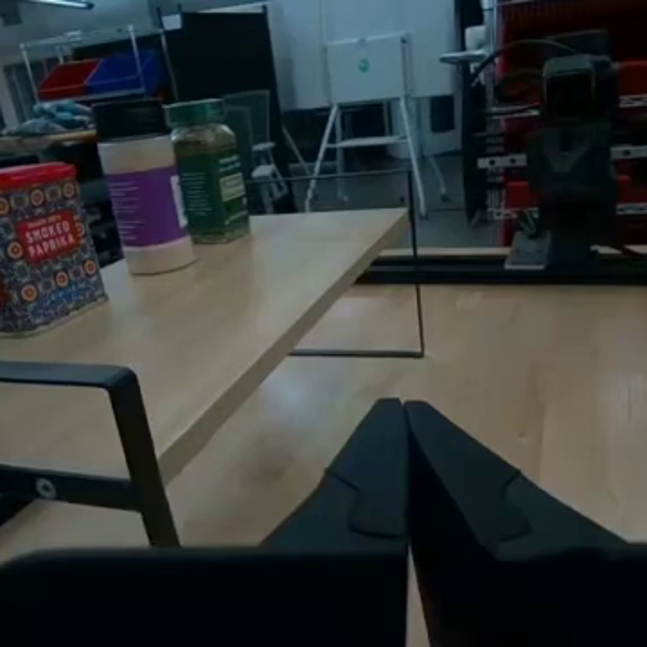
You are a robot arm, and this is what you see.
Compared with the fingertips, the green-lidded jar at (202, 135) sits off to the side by 13.2 cm left.
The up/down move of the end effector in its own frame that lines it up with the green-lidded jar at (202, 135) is 4.3 cm up.
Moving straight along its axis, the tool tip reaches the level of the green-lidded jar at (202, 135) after 37.0 cm.
